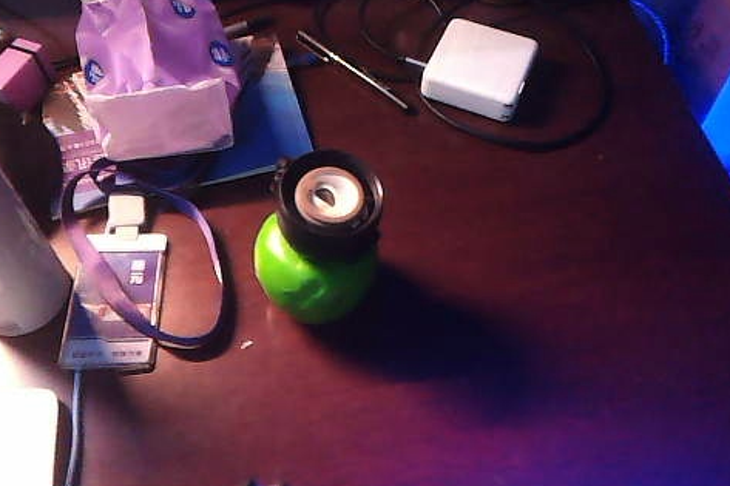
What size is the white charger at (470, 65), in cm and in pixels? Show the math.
Physical size ≈ 7.9 cm
Edges: (432, 53), (523, 82)
Size in pixels = √((523 − 432)² + (82 − 53)²) = 96 px
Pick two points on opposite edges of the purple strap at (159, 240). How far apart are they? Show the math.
Physical size ≈ 9.5 cm
Edges: (103, 297), (194, 206)
Size in pixels = √((194 − 103)² + (297 − 206)²) = 129 px
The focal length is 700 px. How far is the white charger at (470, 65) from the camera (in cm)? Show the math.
Distance = focal length × physical size / size in pixels = 700 × 7.9 / 96 = 57.6 cm
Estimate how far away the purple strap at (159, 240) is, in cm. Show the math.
Distance = focal length × physical size / size in pixels = 700 × 9.5 / 129 = 51.6 cm
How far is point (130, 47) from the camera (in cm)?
51.0
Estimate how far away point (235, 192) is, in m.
0.549
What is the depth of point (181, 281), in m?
0.502
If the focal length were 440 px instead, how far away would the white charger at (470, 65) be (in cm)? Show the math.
Distance = focal length × physical size / size in pixels = 440 × 7.9 / 96 = 36.2 cm
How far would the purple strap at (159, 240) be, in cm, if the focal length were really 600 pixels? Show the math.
Distance = focal length × physical size / size in pixels = 600 × 9.5 / 129 = 44.2 cm
